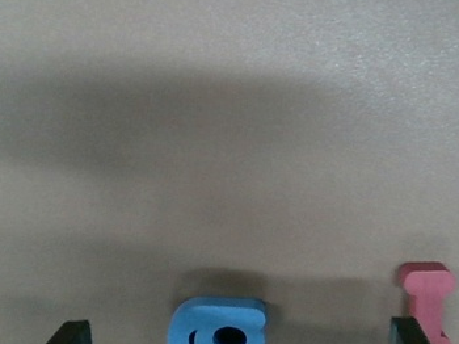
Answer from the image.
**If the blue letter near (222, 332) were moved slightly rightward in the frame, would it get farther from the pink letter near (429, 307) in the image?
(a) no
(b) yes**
a

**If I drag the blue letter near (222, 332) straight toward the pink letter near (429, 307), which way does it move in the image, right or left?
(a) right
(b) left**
a

